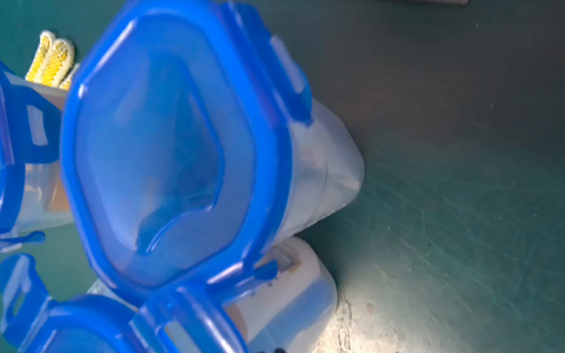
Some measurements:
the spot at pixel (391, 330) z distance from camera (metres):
0.198
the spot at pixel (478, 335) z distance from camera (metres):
0.180
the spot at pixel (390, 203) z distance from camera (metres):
0.201
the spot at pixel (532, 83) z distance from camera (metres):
0.175
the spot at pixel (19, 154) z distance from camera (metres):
0.128
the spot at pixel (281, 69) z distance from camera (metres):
0.081
